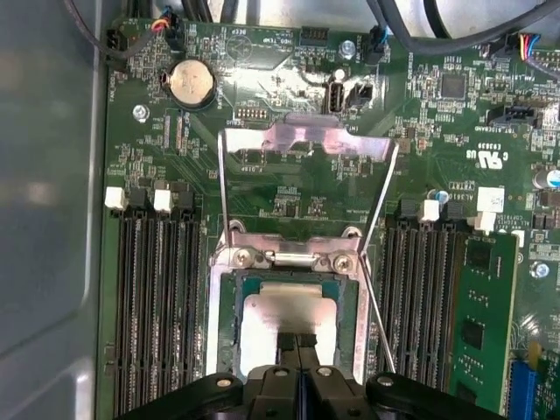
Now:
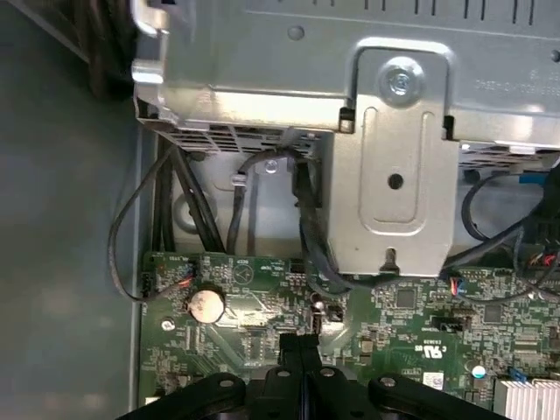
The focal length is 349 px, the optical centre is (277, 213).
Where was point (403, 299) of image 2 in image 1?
[450, 87]
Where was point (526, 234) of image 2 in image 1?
out of view
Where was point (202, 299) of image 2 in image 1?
[186, 71]
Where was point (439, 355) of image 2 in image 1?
[499, 165]
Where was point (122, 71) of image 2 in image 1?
out of view
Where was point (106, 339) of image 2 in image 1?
[43, 61]
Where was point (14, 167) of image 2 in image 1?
out of view
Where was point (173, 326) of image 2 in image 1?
[148, 114]
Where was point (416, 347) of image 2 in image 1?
[467, 153]
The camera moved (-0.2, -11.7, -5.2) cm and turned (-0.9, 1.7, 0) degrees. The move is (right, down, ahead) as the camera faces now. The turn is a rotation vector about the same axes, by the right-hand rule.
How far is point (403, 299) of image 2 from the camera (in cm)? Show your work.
Same point in image 1: (450, 87)
Lens distortion: small
Corrected for the turn = (450, 87) rotated by (0.9, -1.7, 0) degrees = (438, 83)
Shift in y = 83 - 299 = -216 px
Pixels from centre = 83 - 213 = -130 px
Depth = (focal length * move down - pixels from centre * move ahead) / shift = (349 * (-11.7) - (-130) * (-5.2)) / (-216) = (-4083.3 - 676) / (-216) = -4759.3 / (-216) = 22.0 cm
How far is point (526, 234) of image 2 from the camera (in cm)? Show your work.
Same point in image 1: out of view, so can't triangulate
Estimated depth: about 17.2 cm
